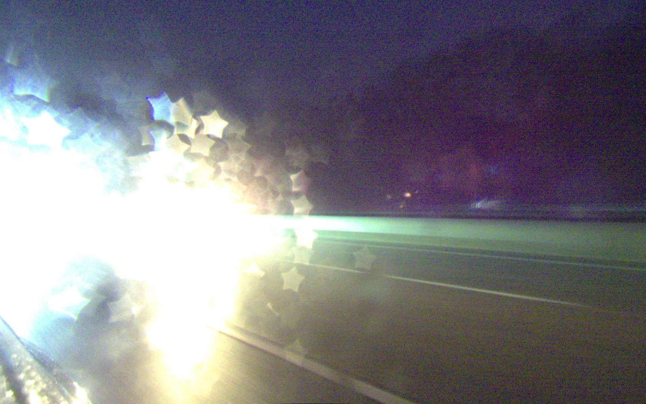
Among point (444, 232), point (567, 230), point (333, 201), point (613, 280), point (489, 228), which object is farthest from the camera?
point (333, 201)

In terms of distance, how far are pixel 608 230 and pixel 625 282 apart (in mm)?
3230

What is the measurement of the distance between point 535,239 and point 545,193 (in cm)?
2860

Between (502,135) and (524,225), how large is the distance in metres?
38.9

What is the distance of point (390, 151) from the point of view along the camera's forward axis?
6141 cm

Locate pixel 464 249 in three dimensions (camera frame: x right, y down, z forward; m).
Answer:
(4.63, 1.50, 10.57)

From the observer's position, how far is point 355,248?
35.2 ft

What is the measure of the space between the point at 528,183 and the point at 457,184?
8.32 metres

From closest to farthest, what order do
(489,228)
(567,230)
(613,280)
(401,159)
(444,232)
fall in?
(613,280)
(567,230)
(489,228)
(444,232)
(401,159)

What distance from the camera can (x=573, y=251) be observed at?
8829 millimetres

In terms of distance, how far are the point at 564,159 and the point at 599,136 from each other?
27.2ft

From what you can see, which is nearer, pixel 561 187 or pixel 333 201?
pixel 561 187

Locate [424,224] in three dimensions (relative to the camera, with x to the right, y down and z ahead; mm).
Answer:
(3730, 803, 11747)

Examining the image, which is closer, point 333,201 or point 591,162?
point 591,162

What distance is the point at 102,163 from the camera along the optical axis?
40046 mm

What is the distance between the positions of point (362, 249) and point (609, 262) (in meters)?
6.33

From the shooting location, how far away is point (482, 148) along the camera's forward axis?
125 ft

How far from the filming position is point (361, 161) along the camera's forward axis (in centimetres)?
5512

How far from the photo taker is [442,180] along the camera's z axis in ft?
135

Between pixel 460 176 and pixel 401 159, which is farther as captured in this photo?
pixel 401 159

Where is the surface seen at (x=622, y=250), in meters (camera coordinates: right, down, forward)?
(7.49, 1.19, 8.24)

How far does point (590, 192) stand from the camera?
30.9 m

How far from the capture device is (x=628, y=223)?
8270mm
